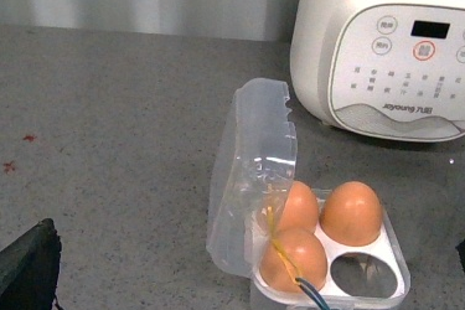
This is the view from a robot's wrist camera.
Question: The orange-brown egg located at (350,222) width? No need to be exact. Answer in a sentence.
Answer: The orange-brown egg located at (350,222) measures 4 centimetres across.

